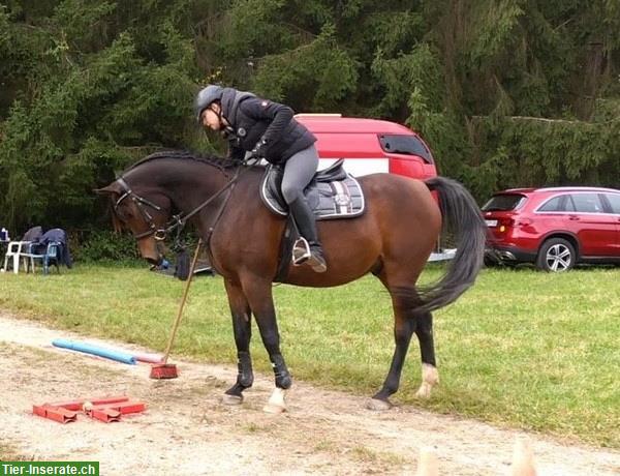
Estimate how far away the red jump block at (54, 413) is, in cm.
629.9
